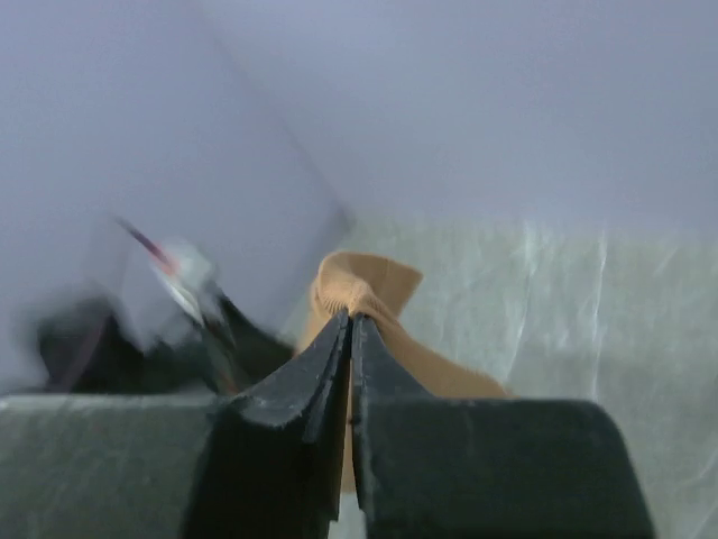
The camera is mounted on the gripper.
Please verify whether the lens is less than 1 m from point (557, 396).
Yes.
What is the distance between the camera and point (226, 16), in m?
0.721 m.
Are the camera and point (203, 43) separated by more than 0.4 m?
Yes.
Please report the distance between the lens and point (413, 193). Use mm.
834 mm.
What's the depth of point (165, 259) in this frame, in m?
0.433 m.
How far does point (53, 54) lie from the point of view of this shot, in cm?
62.7 cm.
